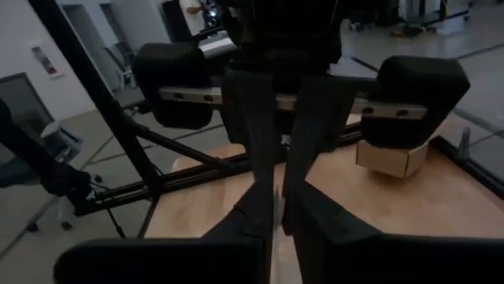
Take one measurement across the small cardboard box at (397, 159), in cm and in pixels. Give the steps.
Physical size ~ 13.5 cm
Edge pixels: (356, 158), (424, 160)
Size in pixels = sqrt((424 - 356)**2 + (160 - 158)**2) = 68 px
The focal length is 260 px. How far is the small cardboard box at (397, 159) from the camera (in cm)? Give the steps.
Distance from the camera = focal length * physical size / size in pixels = 260 * 13.5 / 68 = 51.6 cm
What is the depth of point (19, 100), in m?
1.883
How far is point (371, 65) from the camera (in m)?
3.106
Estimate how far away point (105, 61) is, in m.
4.308
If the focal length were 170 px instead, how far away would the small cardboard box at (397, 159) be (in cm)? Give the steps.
Distance from the camera = focal length * physical size / size in pixels = 170 * 13.5 / 68 = 33.8 cm
